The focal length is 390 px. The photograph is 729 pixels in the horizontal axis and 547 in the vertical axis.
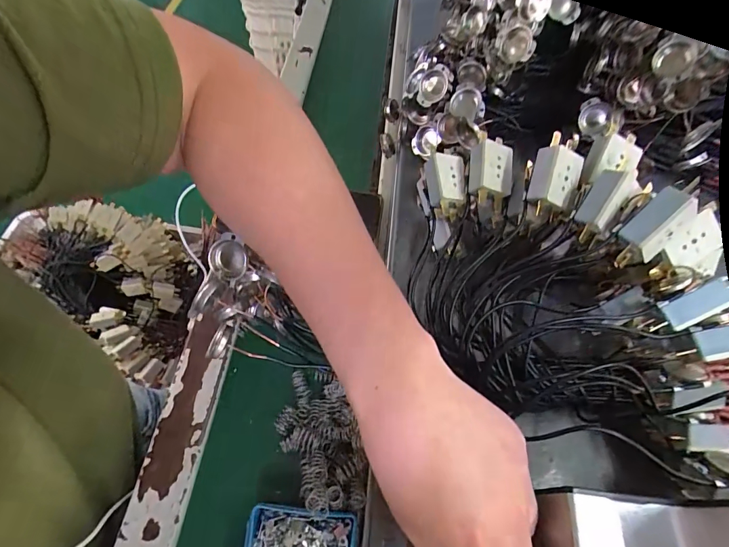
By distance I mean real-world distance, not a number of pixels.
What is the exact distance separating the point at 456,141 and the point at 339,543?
0.341m

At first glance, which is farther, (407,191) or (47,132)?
(407,191)

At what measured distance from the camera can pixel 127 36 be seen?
18.7 cm

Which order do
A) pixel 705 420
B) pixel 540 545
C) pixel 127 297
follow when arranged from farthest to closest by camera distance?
pixel 127 297 → pixel 705 420 → pixel 540 545

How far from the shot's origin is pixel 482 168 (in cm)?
30.0

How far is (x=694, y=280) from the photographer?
9.36 inches

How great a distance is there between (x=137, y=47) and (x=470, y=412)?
24.2 cm

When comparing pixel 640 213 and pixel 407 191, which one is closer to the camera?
pixel 640 213

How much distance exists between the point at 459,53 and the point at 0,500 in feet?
1.705

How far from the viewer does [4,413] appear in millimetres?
216

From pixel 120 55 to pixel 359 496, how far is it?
11.44 inches

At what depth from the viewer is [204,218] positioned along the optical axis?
30.58 inches

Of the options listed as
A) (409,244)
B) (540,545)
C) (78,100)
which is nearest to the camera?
(78,100)

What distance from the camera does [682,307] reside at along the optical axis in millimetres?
237

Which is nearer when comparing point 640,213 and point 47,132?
point 47,132

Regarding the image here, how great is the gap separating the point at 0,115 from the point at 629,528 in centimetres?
34.0

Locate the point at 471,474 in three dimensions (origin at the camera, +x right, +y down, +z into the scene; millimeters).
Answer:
(51, 95, 186)

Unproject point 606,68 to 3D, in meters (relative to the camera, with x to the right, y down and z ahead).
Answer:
(0.245, -0.208, 0.399)

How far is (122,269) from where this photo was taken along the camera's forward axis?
0.704 m

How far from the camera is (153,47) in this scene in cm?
19.2

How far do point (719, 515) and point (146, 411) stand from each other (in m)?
0.442

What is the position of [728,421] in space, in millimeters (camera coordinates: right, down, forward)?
(237, 96, 256)

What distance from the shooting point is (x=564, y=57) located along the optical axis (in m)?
0.426
